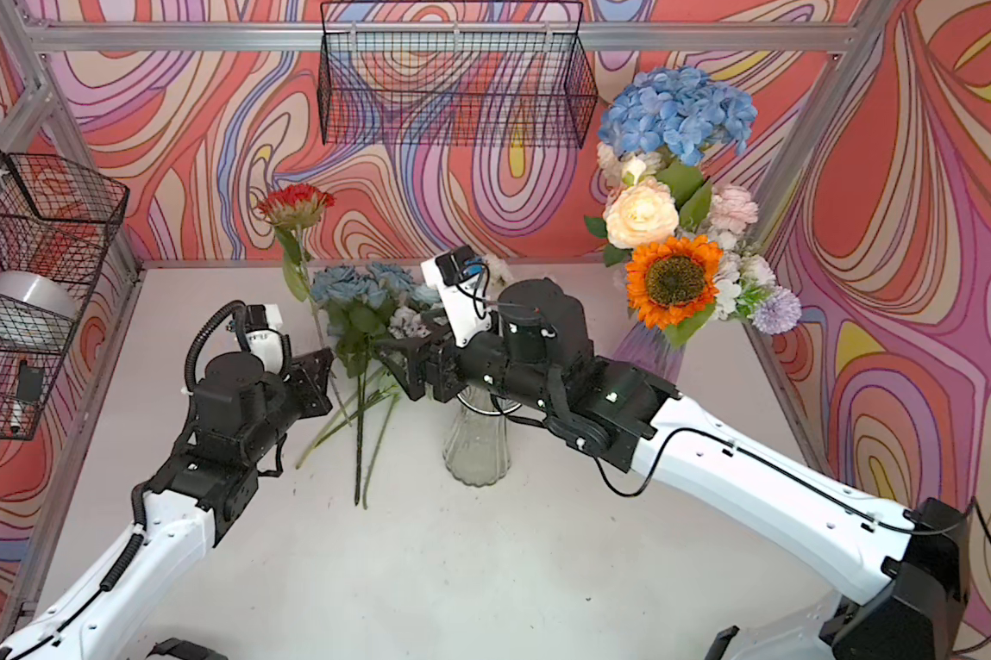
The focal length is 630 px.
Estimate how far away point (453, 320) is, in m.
0.617
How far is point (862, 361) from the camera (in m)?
0.948
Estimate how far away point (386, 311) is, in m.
1.054
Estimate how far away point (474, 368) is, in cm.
61.5
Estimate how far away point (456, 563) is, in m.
0.864
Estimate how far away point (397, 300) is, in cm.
106.4
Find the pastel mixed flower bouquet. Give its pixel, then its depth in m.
(747, 290), 0.791 m
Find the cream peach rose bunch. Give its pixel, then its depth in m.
(642, 210), 0.727 m
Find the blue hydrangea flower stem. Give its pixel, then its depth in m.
(680, 110), 0.754 m
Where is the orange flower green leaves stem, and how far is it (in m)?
(673, 284), 0.682 m
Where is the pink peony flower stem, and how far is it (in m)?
(734, 209), 0.858 m
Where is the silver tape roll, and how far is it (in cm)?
(30, 309), 71.2 cm
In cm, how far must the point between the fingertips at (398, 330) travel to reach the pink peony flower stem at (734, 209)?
50.5
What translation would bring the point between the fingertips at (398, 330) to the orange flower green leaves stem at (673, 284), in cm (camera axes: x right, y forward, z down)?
29.6, -2.7, -5.0
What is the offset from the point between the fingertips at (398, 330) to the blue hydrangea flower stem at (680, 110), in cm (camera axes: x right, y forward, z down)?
33.6, 4.5, -26.2
